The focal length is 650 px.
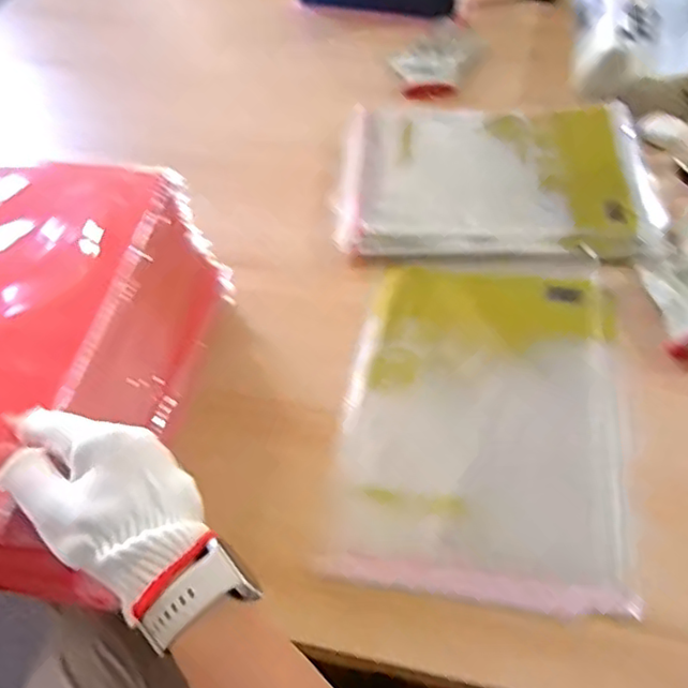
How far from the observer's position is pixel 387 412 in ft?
1.93

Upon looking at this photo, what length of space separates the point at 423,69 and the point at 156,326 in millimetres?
573

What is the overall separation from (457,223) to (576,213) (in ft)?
0.43

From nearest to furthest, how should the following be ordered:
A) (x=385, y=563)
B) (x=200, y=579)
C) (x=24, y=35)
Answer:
(x=200, y=579) → (x=385, y=563) → (x=24, y=35)

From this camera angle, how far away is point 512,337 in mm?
621

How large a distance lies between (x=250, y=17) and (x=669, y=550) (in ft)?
2.94

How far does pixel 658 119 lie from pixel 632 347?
0.34 m

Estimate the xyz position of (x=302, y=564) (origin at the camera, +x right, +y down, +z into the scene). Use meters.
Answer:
(-0.032, 0.177, 0.539)

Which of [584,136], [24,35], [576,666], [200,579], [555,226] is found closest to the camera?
[200,579]

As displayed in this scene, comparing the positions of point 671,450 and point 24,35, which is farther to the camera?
point 24,35

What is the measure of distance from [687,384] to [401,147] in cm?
40.9

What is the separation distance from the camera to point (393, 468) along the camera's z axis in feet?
1.85

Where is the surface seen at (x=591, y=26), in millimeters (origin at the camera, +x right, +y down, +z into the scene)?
(325, -418, 828)

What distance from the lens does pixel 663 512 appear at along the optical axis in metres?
0.49

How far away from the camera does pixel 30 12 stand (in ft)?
3.32

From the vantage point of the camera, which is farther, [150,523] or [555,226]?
[555,226]

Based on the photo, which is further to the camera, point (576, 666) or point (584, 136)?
point (584, 136)

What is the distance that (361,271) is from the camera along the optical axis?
670 millimetres

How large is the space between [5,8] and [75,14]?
119 mm

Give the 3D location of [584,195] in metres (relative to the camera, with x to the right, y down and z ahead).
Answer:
(0.269, -0.165, 0.710)

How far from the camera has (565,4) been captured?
3.257 feet

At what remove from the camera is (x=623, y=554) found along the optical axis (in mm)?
488

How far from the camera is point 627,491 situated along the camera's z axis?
0.51 meters
